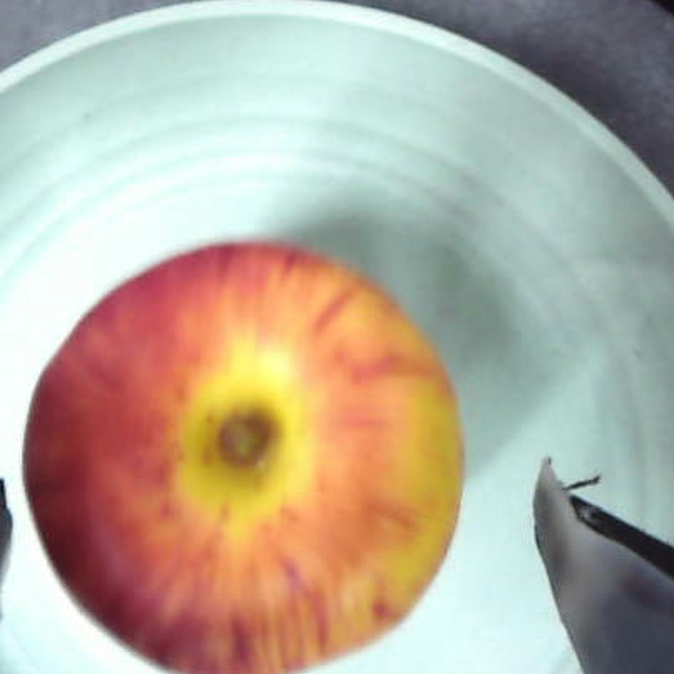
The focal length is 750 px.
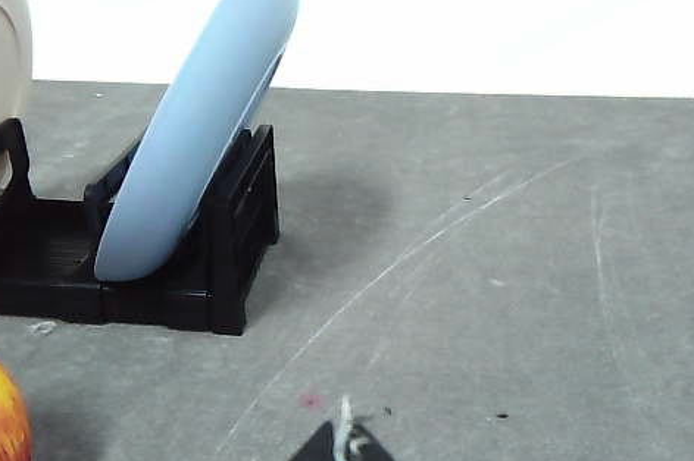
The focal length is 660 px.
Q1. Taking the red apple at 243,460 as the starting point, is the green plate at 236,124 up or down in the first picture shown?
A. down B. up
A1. B

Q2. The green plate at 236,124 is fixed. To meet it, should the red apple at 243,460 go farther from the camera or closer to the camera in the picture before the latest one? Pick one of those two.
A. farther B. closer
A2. A

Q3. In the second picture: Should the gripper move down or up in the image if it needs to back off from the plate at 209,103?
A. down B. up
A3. A

